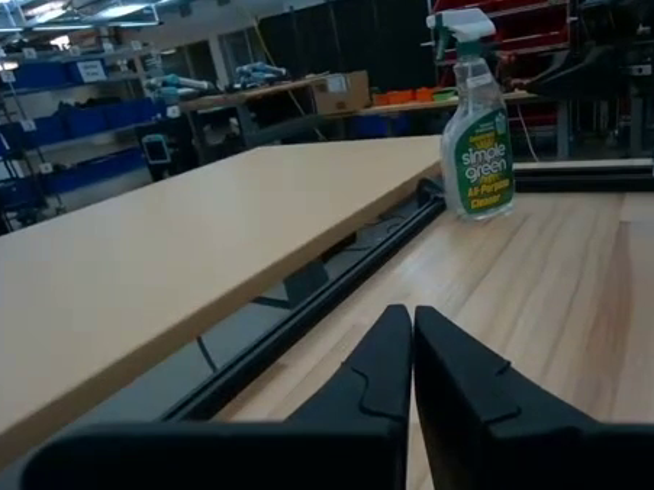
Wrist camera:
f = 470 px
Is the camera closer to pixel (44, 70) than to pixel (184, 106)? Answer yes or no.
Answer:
no
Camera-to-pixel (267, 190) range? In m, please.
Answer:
0.9 m
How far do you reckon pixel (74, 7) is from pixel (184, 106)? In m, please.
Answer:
3.2 m
